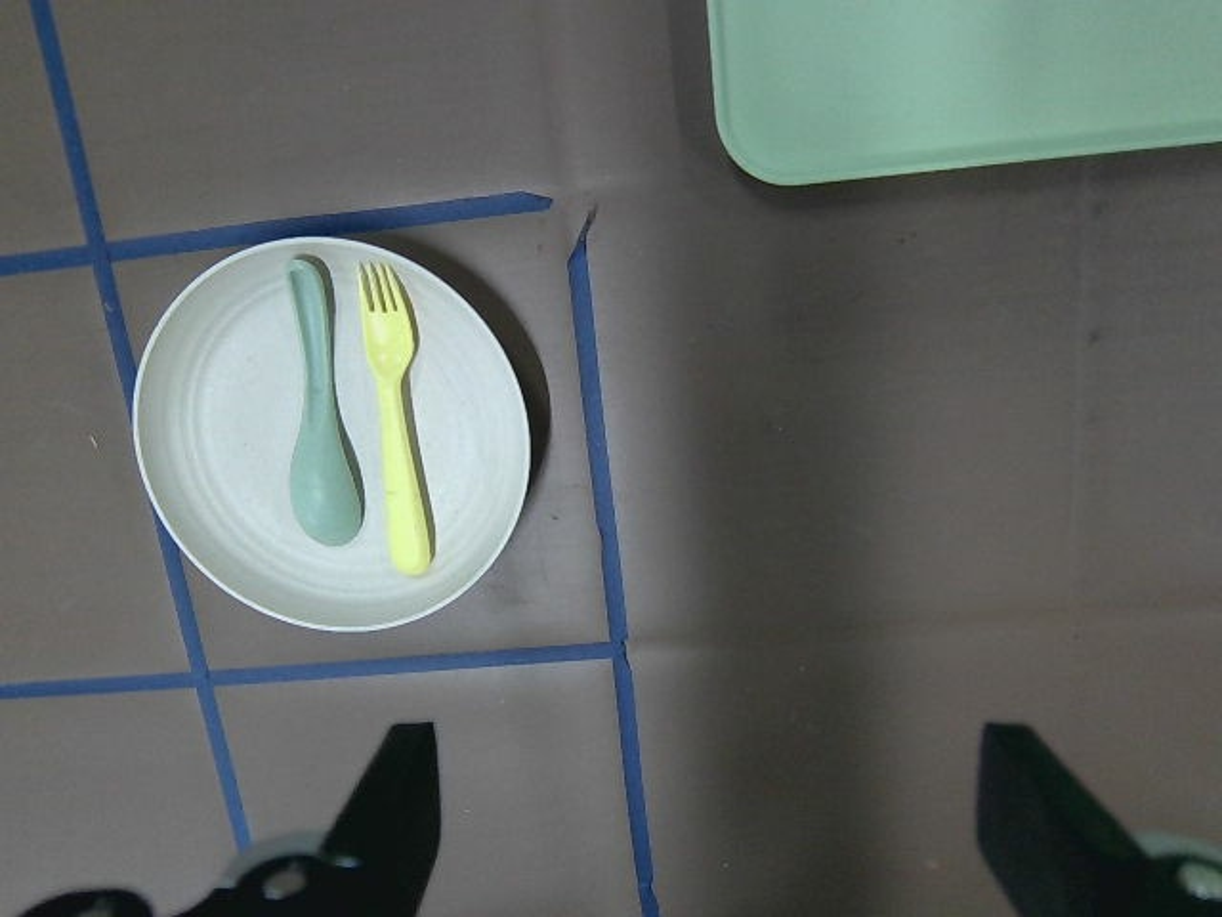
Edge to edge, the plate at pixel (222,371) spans 8.0 inches.
